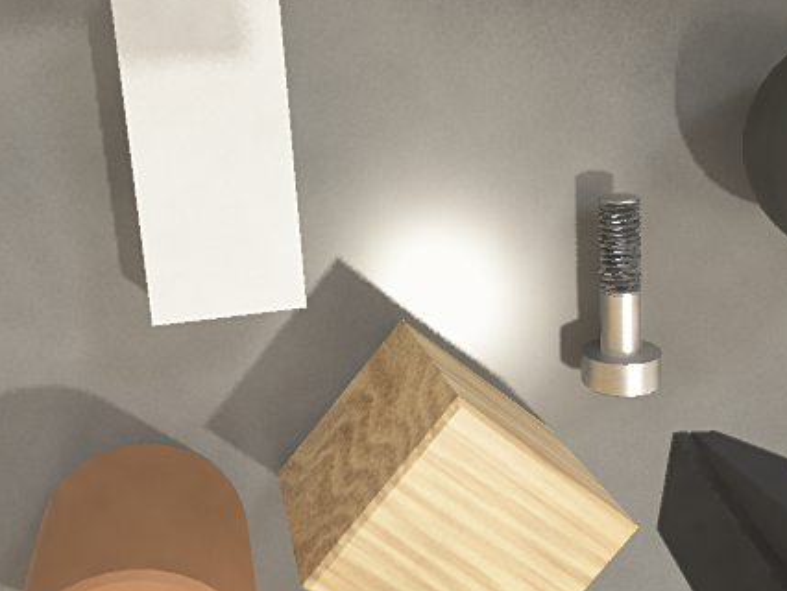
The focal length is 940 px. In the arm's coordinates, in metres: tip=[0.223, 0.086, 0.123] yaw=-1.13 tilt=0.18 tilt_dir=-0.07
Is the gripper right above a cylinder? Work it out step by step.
Cylinder: at (141, 569)
Spot straight below the gripper: (177, 245)
Gap right in the picture: about -0.009 m
Gap up in the picture: about -0.055 m
Picture right, in the arm's axes = (cos(yaw), sin(yaw)) = (cos(-1.13), sin(-1.13)) = (0.427, -0.904)
Picture up, in the arm's axes = (-sin(yaw), cos(yaw)) = (0.904, 0.427)
Move = gap right * picture right + gap up * picture up = -0.009 * (0.427, -0.904) + (-0.055) * (0.904, 0.427) = (-0.054, -0.015) m
Goal = tip + move = (0.223, 0.086) + (-0.054, -0.015) = (0.169, 0.071) m
Distance to move = sqrt((-0.054)^2 + (-0.015)^2) = 0.056 m
Lined up (within 0.02 m)? 0.056 >= 0.02, so no
